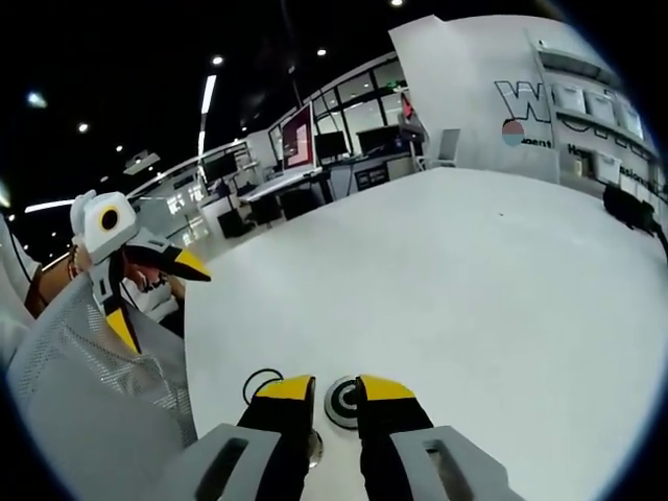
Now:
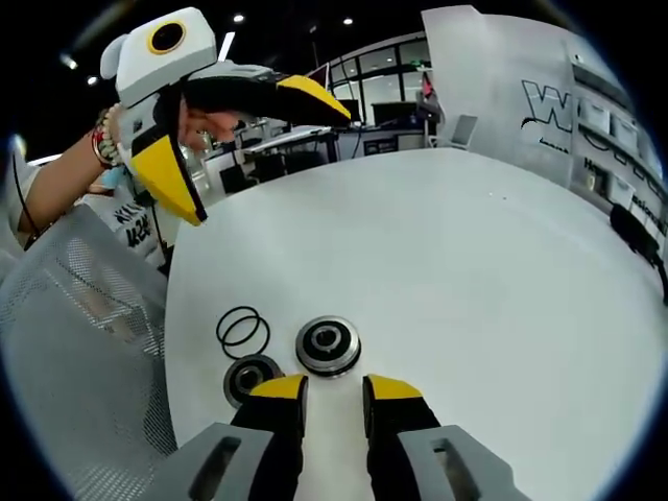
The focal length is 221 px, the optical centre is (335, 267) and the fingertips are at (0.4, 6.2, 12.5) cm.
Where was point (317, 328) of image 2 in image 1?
[343, 388]
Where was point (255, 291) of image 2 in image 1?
[272, 344]
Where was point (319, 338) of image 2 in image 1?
[346, 398]
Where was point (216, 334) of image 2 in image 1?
[243, 398]
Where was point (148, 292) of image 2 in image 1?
[165, 355]
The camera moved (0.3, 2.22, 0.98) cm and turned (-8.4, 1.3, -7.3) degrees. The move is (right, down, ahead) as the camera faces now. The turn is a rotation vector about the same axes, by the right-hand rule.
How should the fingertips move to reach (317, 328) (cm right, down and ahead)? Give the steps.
Same point in image 1: (343, 388)
Lens distortion: too large to triangulate
Estimated depth ~ 14.5 cm
Right of the camera = (x - centre x) * depth / focal length = (317 - 335) * 14.5 / 221 = -1.2 cm
Down from the camera = (y - centre y) * depth / focal length = (328 - 267) * 14.5 / 221 = 4.0 cm
Offset = (right, down, depth) - fingertips = (-1.2, 4.0, 14.5) - (0.4, 6.2, 12.5) = (-1.6, -2.2, 2.0) cm
Between the fingers? no
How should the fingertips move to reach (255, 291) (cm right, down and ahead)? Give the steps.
Same point in image 1: (272, 344)
Lens distortion: too large to triangulate
Estimated depth ~ 21.0 cm
Right of the camera ~ -8.0 cm
Down from the camera ~ 2.4 cm
Offset = (right, down, depth) - fingertips = (-8.0, 2.4, 21.0) - (0.4, 6.2, 12.5) = (-8.4, -3.8, 8.5) cm
Between the fingers? no
